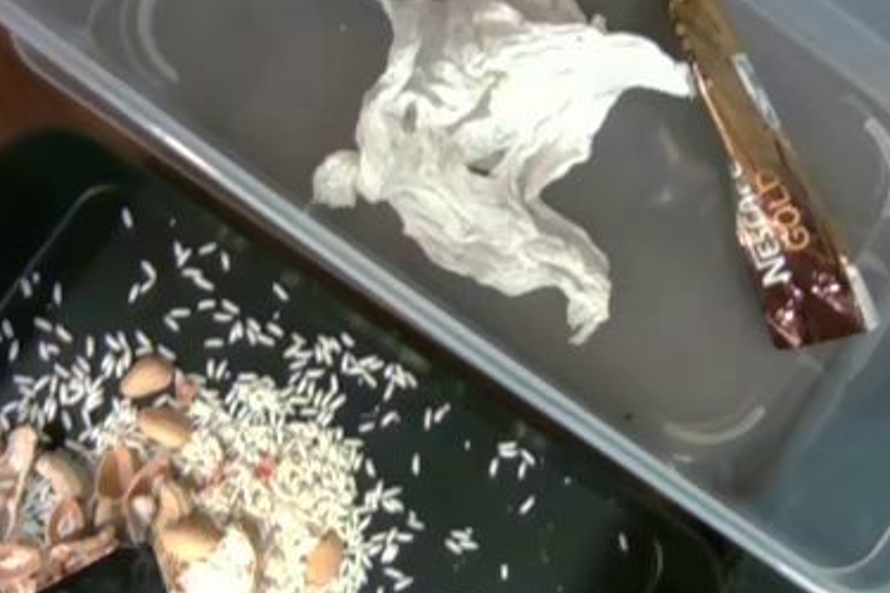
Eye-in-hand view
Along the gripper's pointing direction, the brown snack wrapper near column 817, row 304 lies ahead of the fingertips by 17 centimetres.
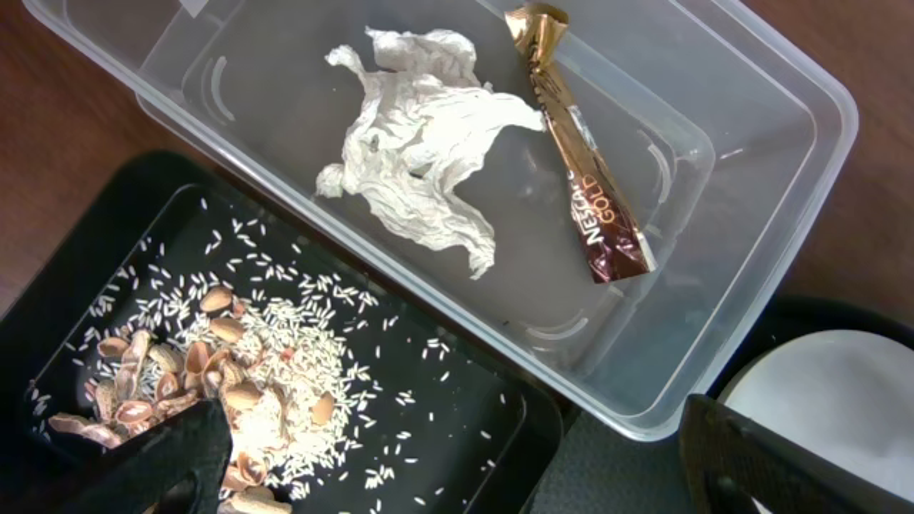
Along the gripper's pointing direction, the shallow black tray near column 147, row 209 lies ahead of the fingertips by 18 centimetres.
